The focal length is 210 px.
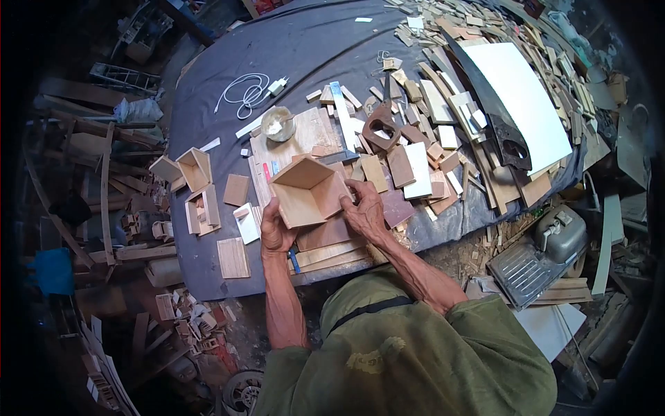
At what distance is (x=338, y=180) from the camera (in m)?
0.468

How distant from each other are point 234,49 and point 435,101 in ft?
2.947

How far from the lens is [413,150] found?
485 millimetres

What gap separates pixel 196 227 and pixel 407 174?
2.248 ft

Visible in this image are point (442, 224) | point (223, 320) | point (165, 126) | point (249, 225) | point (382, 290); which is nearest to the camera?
point (382, 290)

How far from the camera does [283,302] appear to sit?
0.364 meters

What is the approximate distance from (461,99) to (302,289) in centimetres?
137.7

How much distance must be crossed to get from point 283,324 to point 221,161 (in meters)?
0.568

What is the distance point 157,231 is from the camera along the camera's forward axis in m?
1.498

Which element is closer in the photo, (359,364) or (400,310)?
(359,364)

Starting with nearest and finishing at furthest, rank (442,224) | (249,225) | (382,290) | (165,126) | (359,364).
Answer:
1. (359,364)
2. (382,290)
3. (442,224)
4. (249,225)
5. (165,126)

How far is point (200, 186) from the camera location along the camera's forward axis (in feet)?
2.083

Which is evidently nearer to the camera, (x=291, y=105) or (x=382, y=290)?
(x=382, y=290)

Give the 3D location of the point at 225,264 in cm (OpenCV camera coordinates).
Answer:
(-36.3, 18.2, 58.4)

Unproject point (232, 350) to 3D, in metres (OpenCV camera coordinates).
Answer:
(-1.068, 1.424, 1.549)

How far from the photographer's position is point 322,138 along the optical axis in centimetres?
54.8

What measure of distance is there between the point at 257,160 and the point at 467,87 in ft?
2.098

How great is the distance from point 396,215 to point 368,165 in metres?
0.136

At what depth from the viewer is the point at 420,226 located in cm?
51.3

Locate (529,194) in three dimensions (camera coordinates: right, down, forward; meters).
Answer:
(0.535, -0.033, 0.421)

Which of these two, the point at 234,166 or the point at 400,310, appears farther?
the point at 234,166

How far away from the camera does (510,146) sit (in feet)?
1.364

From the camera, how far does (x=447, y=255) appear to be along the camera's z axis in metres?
1.190
